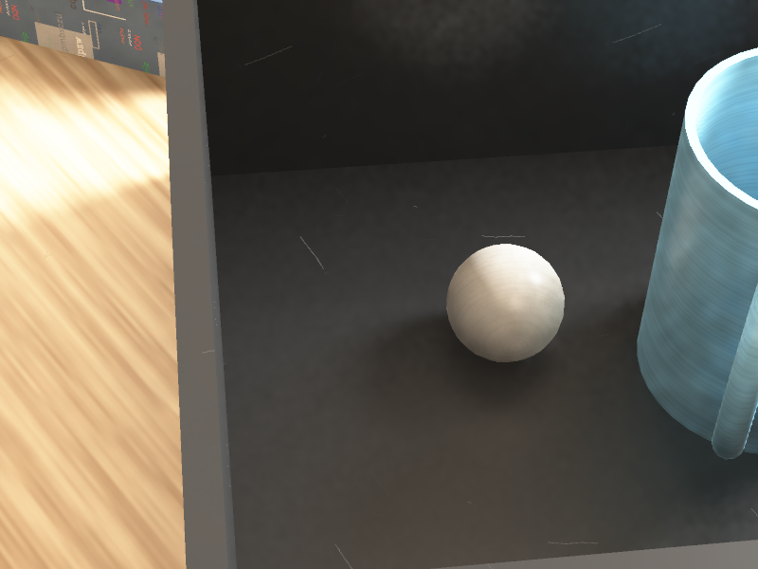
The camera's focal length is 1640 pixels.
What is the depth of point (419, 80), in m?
0.598
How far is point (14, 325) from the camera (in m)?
0.574
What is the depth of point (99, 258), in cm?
59.6
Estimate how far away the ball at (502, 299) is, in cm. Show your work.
True size ≈ 3.9 cm
Edge pixels: (464, 261), (547, 344)
Size in pixels = sqrt((547 - 464)^2 + (344 - 261)^2) = 117 px
Depth = focal length * true size / size in pixels = 1640 * 3.9 / 117 = 54.7 cm
